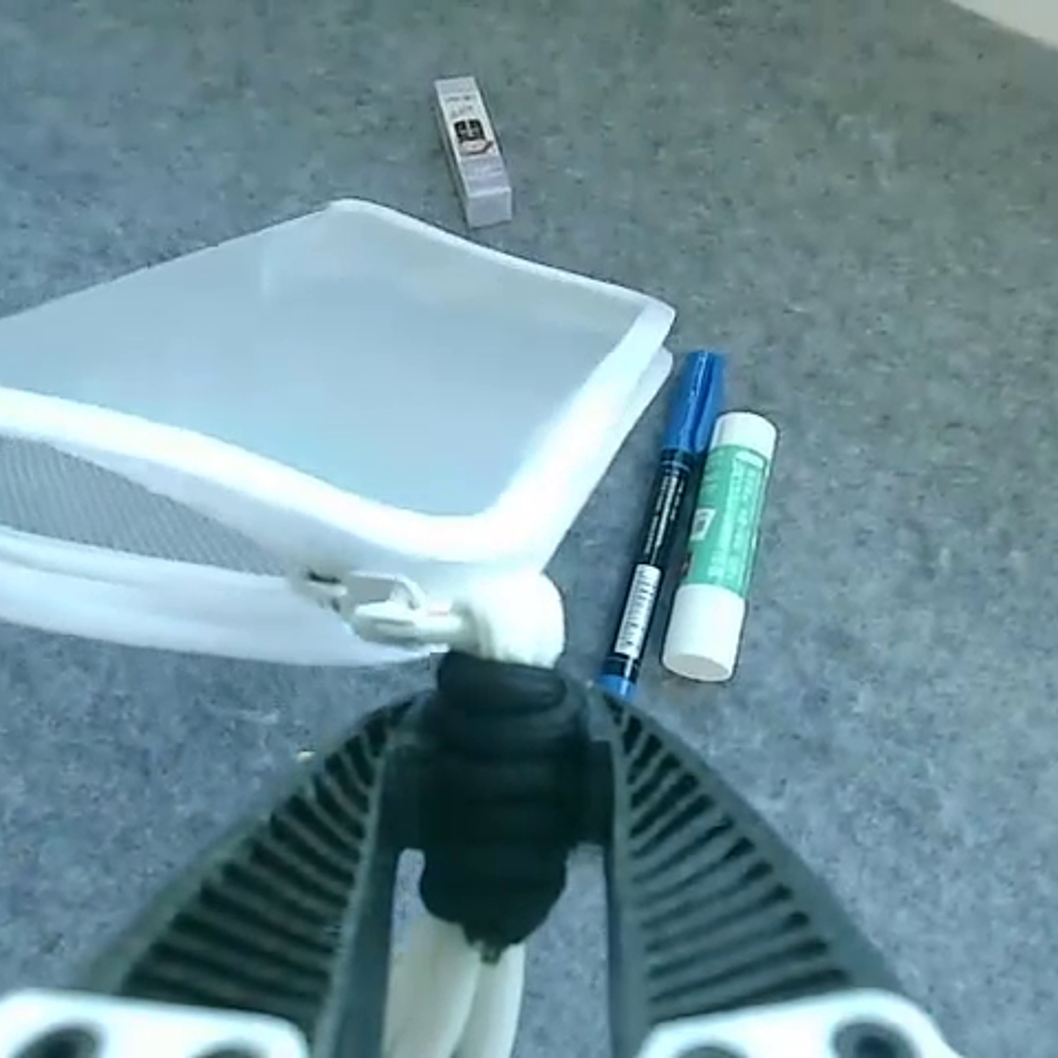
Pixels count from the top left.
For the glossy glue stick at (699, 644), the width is 0.020 meters.
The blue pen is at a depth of 0.318 meters.
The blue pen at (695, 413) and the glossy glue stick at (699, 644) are 0.083 meters apart.
